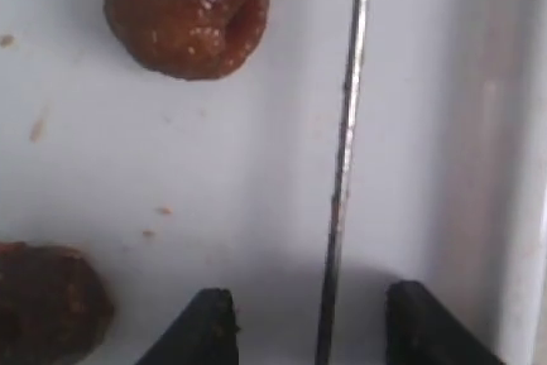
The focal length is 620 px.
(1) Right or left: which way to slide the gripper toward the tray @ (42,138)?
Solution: Left.
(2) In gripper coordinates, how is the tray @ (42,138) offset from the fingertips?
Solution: Left: 5.5 centimeters, up: 3.2 centimeters and forward: 2.3 centimeters.
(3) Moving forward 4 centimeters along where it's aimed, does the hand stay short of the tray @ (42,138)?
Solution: No.
